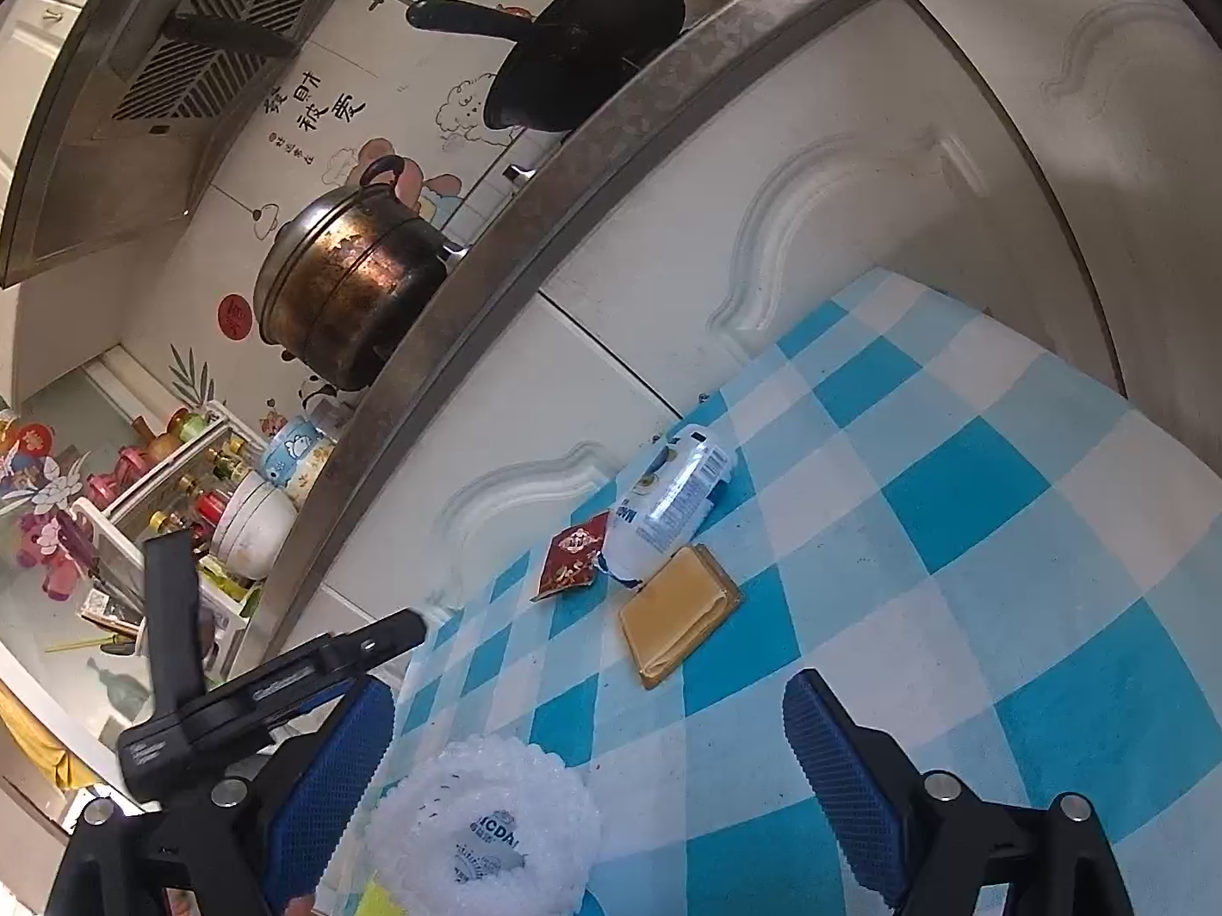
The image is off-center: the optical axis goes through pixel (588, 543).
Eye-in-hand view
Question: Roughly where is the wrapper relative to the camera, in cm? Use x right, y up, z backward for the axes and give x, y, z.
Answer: (-1.6, -1.6, -37.7)

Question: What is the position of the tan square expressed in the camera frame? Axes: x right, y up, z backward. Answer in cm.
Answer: (4.1, -3.7, -24.5)

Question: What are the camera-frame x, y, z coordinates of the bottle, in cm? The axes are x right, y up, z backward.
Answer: (3.9, 1.9, -27.6)

